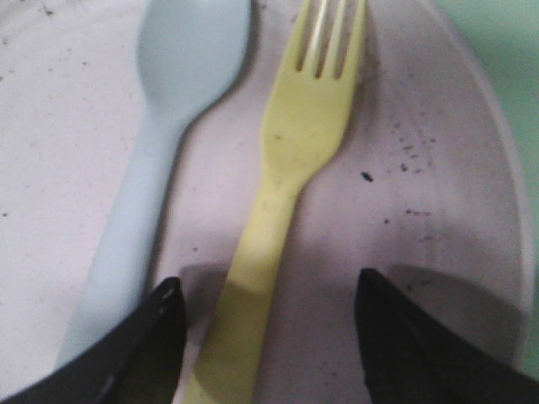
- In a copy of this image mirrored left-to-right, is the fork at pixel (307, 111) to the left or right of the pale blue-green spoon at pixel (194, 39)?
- Left
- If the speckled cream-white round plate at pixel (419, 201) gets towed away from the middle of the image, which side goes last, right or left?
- Left
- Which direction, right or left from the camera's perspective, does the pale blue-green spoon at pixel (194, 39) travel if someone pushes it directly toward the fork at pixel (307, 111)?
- Right
